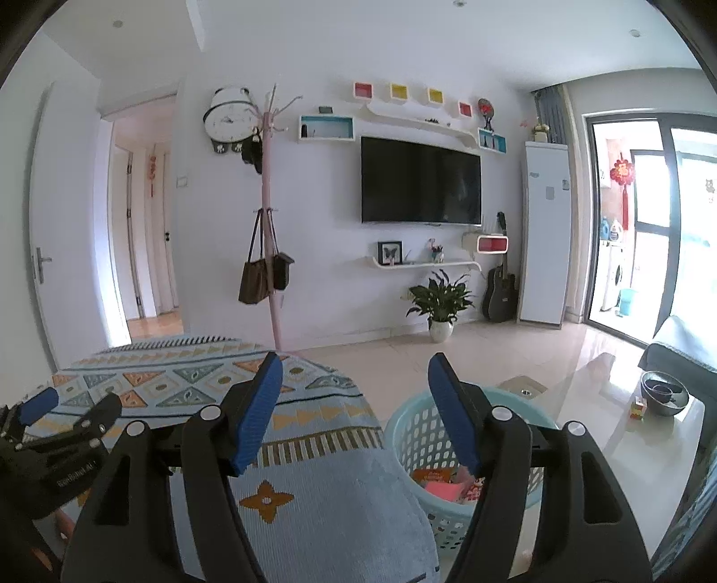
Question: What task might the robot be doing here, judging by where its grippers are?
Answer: Possibly handling items in a basket

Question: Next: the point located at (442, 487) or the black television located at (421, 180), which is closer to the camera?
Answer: The point located at (442, 487)

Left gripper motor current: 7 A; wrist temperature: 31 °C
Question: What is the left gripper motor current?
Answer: 7 A

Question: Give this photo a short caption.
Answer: Robot grippers in a bright living room

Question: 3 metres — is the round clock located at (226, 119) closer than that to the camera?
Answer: Yes

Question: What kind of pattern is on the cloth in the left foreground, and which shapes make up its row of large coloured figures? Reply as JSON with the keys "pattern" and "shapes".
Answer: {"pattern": "geometric", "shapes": ["diamonds", "triangles"]}

